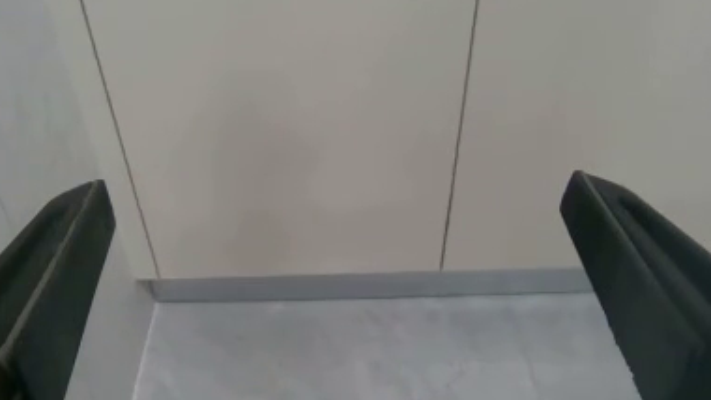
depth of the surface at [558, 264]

About 0.878 m

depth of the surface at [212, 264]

About 0.820 m

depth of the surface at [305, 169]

About 0.740 m

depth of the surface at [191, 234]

About 0.786 m

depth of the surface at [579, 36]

About 0.667 m

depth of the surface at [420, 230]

About 0.820 m

